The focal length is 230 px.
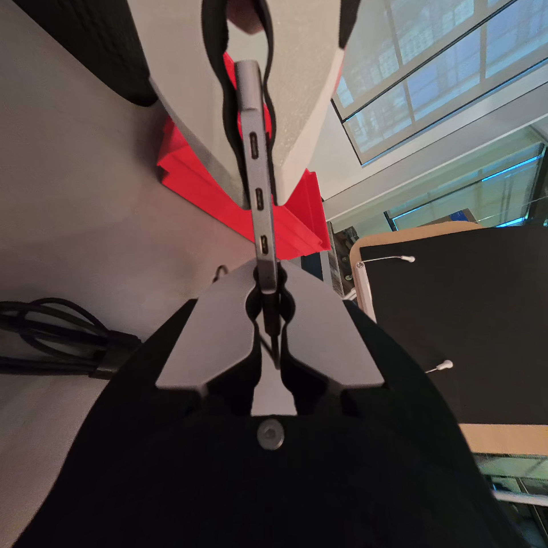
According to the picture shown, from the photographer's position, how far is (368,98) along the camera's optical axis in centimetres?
258.4

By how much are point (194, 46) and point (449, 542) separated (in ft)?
0.43

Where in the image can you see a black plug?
(270, 316)

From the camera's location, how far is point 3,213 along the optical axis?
16.7 cm

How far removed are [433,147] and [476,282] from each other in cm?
347.3

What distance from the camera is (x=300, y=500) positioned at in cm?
4.1

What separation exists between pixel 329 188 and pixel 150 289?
12.045ft

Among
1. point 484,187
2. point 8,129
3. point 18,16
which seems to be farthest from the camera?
point 484,187

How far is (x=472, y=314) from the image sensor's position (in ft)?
1.12

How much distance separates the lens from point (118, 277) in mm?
216

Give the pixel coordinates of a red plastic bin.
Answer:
(213, 189)

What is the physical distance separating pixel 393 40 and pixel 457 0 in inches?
20.42

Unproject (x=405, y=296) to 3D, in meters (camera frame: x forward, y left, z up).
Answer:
(0.378, -0.216, -0.037)

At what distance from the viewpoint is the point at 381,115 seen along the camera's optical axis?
273.3cm

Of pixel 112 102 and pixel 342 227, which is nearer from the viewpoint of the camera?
pixel 112 102

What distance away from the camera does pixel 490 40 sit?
220.6cm

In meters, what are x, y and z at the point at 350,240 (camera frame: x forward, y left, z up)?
(4.179, -1.388, 0.604)

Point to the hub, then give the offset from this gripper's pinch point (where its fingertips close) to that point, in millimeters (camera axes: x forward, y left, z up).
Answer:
(261, 183), offset (-59, 3, 27)

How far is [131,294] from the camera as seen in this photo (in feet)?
0.72

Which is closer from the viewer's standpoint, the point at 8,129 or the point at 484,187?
the point at 8,129
